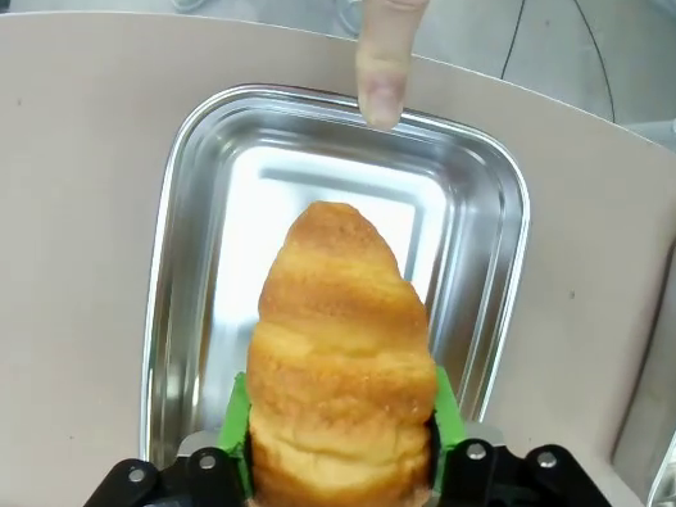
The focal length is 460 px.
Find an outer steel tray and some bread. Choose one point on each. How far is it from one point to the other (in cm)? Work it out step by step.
Outer steel tray: pixel (672, 446), depth ≈ 18.8 cm
Bread: pixel (339, 362), depth ≈ 11.1 cm
Gap in the image plane ≈ 20.4 cm
Depth gap = 18.8 − 11.1 = 7.7 cm
Straight-line distance = √(gap in the image plane² + depth gap²) = √(20.4² + 7.7²) = 21.8 cm
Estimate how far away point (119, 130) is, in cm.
19.0
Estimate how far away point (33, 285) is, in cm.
19.8
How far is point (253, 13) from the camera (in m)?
1.002
